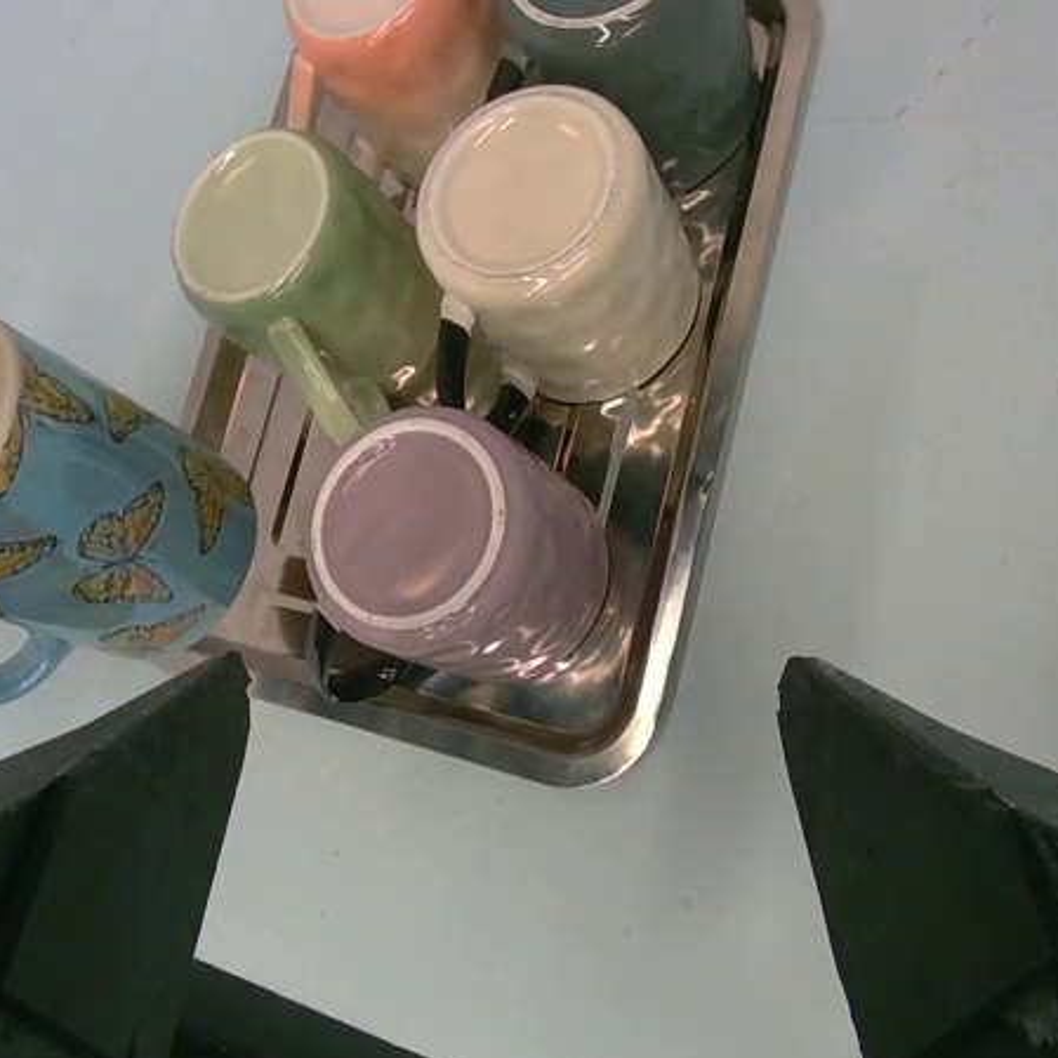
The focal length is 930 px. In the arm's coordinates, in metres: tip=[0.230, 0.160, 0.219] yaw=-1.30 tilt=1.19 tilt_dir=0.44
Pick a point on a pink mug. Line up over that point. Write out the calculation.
Pink mug: pixel (411, 64)
Where the gripper would land: (734, 754)
Offset right in the picture ≈ -0.090 m
Offset up in the picture ≈ 0.254 m
Picture right, in the arm's axes = (cos(yaw), sin(yaw)) = (cos(-1.30), sin(-1.30)) = (0.267, -0.964)
Picture up, in the arm's axes = (-sin(yaw), cos(yaw)) = (0.964, 0.267)
Move = offset right × picture right + offset up × picture up = -0.090 × (0.267, -0.964) + 0.254 × (0.964, 0.267) = (0.221, 0.155) m
Target = tip + move = (0.230, 0.160) + (0.221, 0.155) = (0.451, 0.315) m
Length of the move = √(0.221² + 0.155²) = 0.270 m
Lined up before moving (within 0.02 m)? 0.270 ≥ 0.02, so no
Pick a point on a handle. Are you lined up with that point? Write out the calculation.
Handle: pixel (349, 406)
Where the gripper would land: (734, 754)
Offset right in the picture ≈ -0.130 m
Offset up in the picture ≈ 0.134 m
Picture right, in the arm's axes = (cos(yaw), sin(yaw)) = (cos(-1.30), sin(-1.30)) = (0.267, -0.964)
Picture up, in the arm's axes = (-sin(yaw), cos(yaw)) = (0.964, 0.267)
Move = offset right × picture right + offset up × picture up = -0.130 × (0.267, -0.964) + 0.134 × (0.964, 0.267) = (0.094, 0.161) m
Target = tip + move = (0.230, 0.160) + (0.094, 0.161) = (0.324, 0.321) m
Length of the move = √(0.094² + 0.161²) = 0.186 m
Lined up (within 0.02 m)? 0.186 ≥ 0.02, so no
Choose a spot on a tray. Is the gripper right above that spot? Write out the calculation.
Tray: pixel (642, 453)
Where the gripper would land: (734, 754)
Offset right in the picture ≈ -0.028 m
Offset up in the picture ≈ 0.117 m
Picture right, in the arm's axes = (cos(yaw), sin(yaw)) = (cos(-1.30), sin(-1.30)) = (0.267, -0.964)
Picture up, in the arm's axes = (-sin(yaw), cos(yaw)) = (0.964, 0.267)
Move = offset right × picture right + offset up × picture up = -0.028 × (0.267, -0.964) + 0.117 × (0.964, 0.267) = (0.105, 0.058) m
Target = tip + move = (0.230, 0.160) + (0.105, 0.058) = (0.335, 0.218) m
Length of the move = √(0.105² + 0.058²) = 0.120 m
Lined up (within 0.02 m)? 0.120 ≥ 0.02, so no
